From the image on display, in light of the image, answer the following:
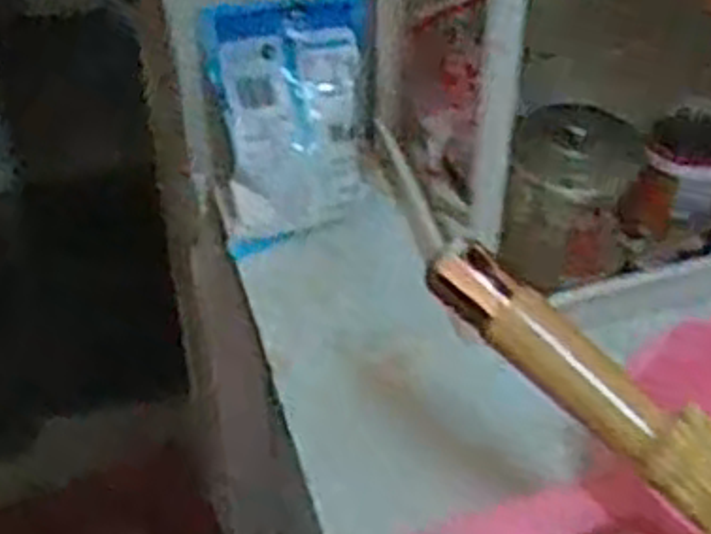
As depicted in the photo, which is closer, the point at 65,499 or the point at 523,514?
the point at 523,514

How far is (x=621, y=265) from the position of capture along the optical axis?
0.73 meters

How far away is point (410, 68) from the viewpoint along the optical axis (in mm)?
784

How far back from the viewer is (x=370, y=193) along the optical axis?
31.86 inches

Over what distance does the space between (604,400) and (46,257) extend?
177.7cm

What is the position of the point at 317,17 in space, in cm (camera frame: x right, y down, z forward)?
(-2.4, -15.9, 76.6)

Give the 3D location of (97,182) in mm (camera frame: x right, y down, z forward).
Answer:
(-483, -159, 2218)

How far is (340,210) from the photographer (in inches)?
31.66

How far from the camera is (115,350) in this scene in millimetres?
2199

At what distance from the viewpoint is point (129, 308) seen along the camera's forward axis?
7.282ft

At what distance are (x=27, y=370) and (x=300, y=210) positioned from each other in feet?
4.82

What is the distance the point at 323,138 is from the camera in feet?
2.60

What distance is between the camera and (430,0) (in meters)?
0.76

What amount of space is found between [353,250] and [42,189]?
4.980 feet

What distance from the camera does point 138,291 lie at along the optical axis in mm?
2210

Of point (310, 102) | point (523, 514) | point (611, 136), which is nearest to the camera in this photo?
point (523, 514)

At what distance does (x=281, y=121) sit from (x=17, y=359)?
148.8cm

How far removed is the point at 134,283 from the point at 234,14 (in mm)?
1518

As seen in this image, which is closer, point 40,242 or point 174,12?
point 174,12

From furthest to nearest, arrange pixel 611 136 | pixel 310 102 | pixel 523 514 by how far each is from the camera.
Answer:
1. pixel 310 102
2. pixel 611 136
3. pixel 523 514

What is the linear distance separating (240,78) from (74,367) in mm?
1517

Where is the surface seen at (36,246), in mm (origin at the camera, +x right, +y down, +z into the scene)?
(-578, -38, 2150)

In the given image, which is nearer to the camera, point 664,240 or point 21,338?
point 664,240
